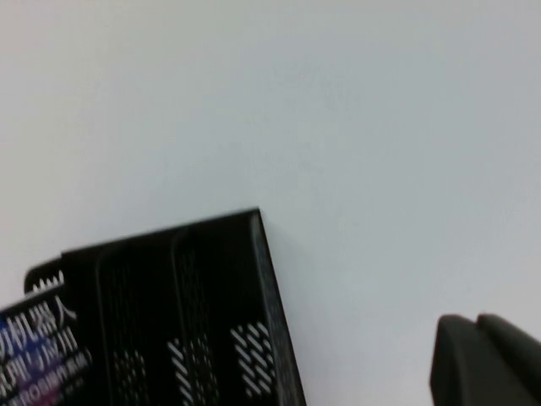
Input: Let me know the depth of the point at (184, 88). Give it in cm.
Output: roughly 61.3 centimetres
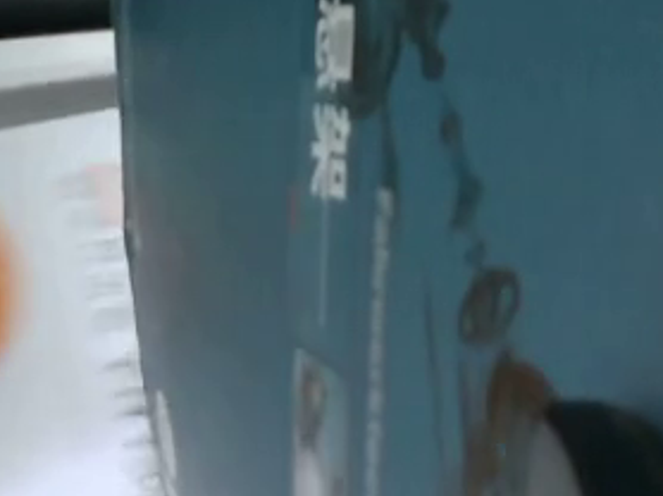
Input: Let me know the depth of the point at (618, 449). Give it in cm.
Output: roughly 10.4 centimetres
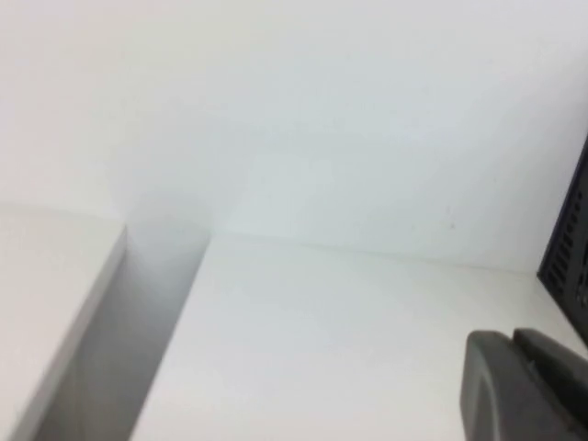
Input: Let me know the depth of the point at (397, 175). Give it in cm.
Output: roughly 59.5 centimetres
